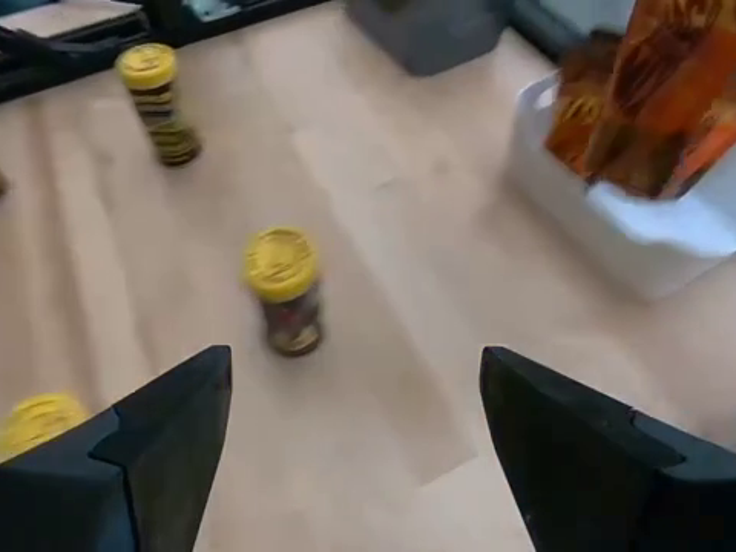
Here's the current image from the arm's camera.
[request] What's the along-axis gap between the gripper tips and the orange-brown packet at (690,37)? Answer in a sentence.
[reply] In the gripper's forward direction, the gap from the tips to the orange-brown packet at (690,37) measures 13.0 centimetres.
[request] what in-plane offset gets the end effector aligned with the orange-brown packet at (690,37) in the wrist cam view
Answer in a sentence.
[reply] Aiming the tool tip at the orange-brown packet at (690,37) without moving forward requires 14.7 centimetres to the right and 7.7 centimetres up.
